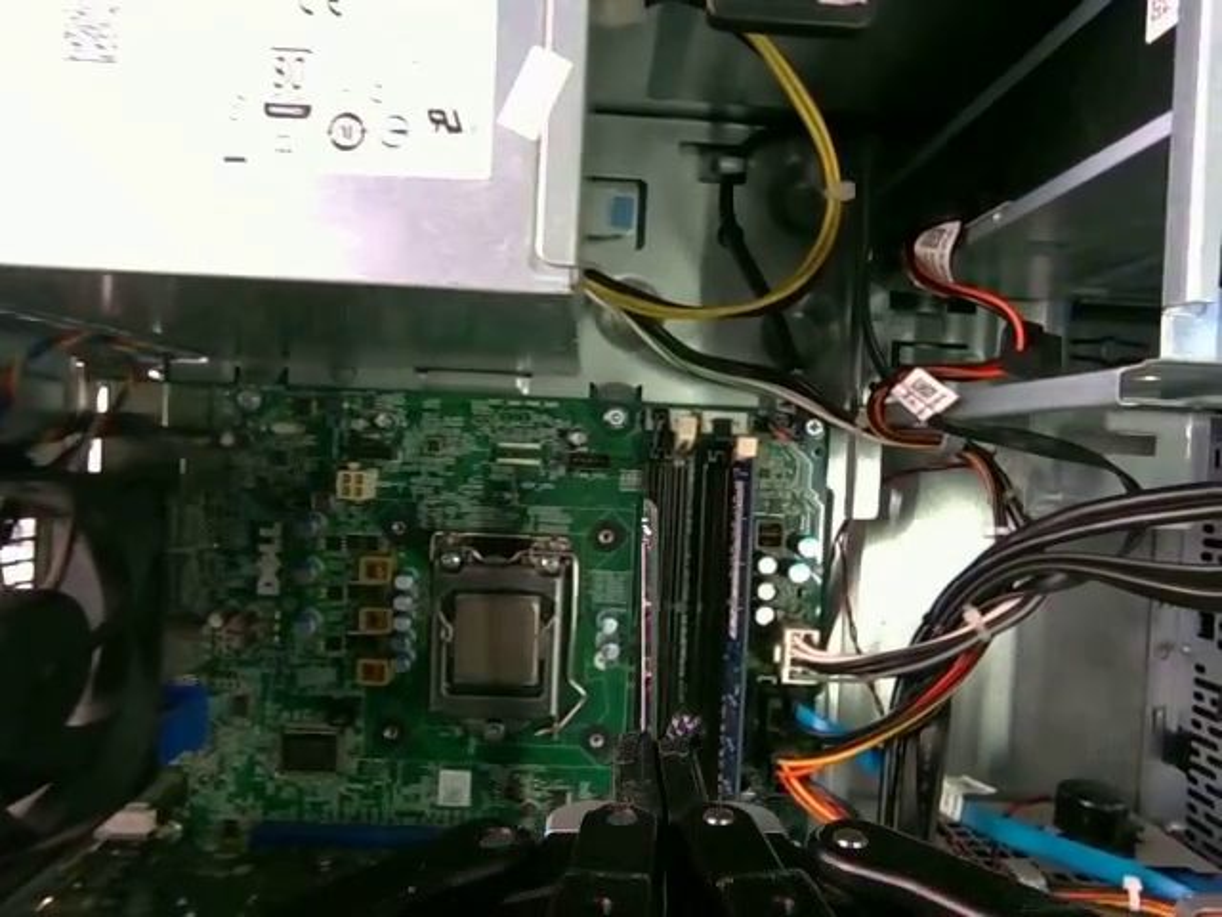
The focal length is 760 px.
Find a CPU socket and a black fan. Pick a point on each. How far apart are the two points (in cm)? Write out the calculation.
CPU socket: at (503, 587), depth: about 26.9 cm
Black fan: at (79, 635), depth: about 18.7 cm
Gap across the image: about 9.5 cm
Depth gap = 26.9 - 18.7 = 8.2 cm
Distance = sqrt(gap across the image^2 + depth gap^2) = sqrt(9.5^2 + 8.2^2) = 12.5 cm
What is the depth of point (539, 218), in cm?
13.2
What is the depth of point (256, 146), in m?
0.130
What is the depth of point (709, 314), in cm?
24.2
